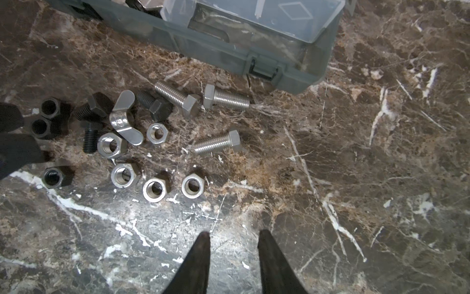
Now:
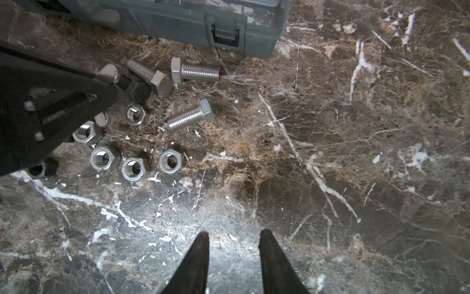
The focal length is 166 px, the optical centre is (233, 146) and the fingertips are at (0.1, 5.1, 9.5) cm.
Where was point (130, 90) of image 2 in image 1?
[154, 109]
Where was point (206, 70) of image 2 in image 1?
[238, 99]
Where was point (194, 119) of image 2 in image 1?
[221, 146]
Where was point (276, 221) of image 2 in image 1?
[288, 253]
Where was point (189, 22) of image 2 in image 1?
[230, 56]
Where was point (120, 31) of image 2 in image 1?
[151, 44]
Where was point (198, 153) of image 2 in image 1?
[219, 179]
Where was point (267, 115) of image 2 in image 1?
[290, 149]
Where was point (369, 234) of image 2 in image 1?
[372, 273]
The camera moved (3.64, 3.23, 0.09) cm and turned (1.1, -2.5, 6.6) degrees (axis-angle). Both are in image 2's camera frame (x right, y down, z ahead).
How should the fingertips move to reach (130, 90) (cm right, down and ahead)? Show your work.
Match in image 1: (154, 109)
Lens distortion: small
With the camera's turn undone = (154, 109) rotated by (-1.1, 2.5, -6.6) degrees = (160, 122)
Parallax in y = 122 − 90 = 32 px
Pixels from centre = 122 − 146 = -24 px
Depth = (focal length × move down − pixels from centre × move ahead) / parallax = (166 × 3.23 − (-24) × 0.09) / 32 = (536.18 − (-2.16)) / 32 = 538.34 / 32 = 16.8 cm
Right of the camera ≈ -10.5 cm
Down from the camera ≈ -5.3 cm
Offset = (right, down, depth) − fingertips = (-10.5, -5.3, 16.8) − (0.1, 5.1, 9.5) = (-10.6, -10.4, 7.3) cm
Between the fingers? no
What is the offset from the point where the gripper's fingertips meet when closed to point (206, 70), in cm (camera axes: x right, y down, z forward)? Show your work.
Match in image 1: (238, 99)
Lens distortion: small
With the camera's turn undone = (238, 99) rotated by (-1.1, 2.5, -6.6) degrees = (240, 102)
Parallax in x = 240 − 206 = 34 px
Pixels from centre = 240 − 233 = 7 px
Depth = (focal length × move right − pixels from centre × move ahead) / parallax = (166 × 3.64 − 7 × 0.09) / 34 = (604.24 − 0.63) / 34 = 603.61 / 34 = 17.8 cm
Right of the camera ≈ -2.9 cm
Down from the camera ≈ -7.6 cm
Offset = (right, down, depth) − fingertips = (-2.9, -7.6, 17.8) − (0.1, 5.1, 9.5) = (-3.0, -12.7, 8.3) cm
Between the fingers? no
